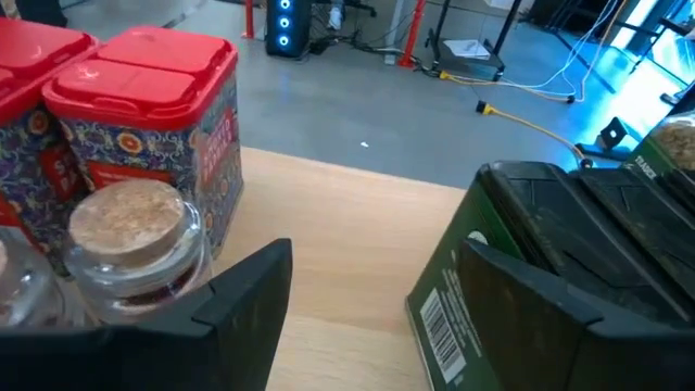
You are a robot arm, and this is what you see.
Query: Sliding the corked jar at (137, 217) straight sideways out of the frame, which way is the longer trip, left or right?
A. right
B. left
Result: A. right
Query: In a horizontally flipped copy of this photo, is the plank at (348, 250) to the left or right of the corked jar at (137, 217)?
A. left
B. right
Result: A. left
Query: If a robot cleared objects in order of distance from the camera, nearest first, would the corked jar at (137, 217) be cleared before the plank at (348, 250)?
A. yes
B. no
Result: A. yes
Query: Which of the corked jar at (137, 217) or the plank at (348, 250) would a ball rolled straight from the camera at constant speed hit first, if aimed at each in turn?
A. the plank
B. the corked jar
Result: B. the corked jar
